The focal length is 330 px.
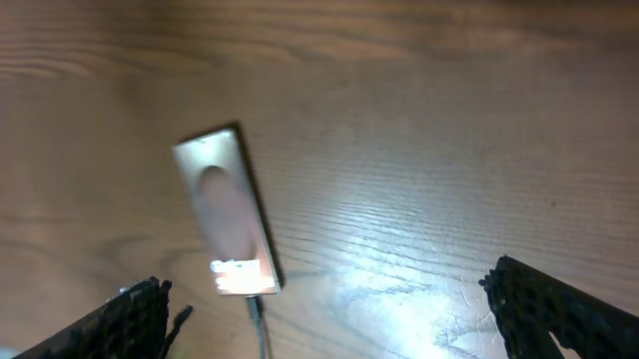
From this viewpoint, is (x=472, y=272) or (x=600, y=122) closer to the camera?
(x=600, y=122)

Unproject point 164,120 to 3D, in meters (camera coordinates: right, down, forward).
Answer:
(-0.155, -0.059, 0.328)

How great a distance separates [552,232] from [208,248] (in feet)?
0.97

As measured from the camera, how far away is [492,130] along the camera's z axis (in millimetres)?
223

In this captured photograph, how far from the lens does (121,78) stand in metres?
0.34

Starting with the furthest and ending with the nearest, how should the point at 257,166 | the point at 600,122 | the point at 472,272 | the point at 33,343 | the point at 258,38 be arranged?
the point at 33,343 → the point at 257,166 → the point at 258,38 → the point at 472,272 → the point at 600,122

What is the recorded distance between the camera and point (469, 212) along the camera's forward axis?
0.783ft

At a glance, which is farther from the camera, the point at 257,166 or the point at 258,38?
the point at 257,166

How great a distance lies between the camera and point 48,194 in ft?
1.40

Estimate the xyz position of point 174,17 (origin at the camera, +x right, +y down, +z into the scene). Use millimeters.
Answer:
(-133, -150, 300)

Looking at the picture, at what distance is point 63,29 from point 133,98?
122 mm

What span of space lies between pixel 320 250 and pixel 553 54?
223 millimetres

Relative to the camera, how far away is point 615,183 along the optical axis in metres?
0.20

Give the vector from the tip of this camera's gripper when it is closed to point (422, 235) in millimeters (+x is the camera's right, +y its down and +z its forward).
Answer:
(84, 11, 160)

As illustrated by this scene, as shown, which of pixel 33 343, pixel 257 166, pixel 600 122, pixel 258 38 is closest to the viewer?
pixel 600 122

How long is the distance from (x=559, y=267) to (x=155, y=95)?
378 mm

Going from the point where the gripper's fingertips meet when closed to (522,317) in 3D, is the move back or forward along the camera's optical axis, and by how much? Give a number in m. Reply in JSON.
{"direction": "back", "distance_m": 0.025}

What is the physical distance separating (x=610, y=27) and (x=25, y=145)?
60.6 centimetres

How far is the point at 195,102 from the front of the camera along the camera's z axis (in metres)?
0.31

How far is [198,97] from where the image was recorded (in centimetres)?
30.7

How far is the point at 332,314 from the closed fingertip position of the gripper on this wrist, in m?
0.23

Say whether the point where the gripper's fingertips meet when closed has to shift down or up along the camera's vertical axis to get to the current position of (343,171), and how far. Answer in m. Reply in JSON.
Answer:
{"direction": "up", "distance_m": 0.041}

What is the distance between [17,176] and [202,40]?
0.36 meters

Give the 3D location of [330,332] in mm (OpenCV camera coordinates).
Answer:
(14, 146, 304)

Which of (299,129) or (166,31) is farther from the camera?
(166,31)

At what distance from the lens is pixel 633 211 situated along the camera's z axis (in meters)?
0.20

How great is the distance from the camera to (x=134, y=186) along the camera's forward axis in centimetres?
36.3
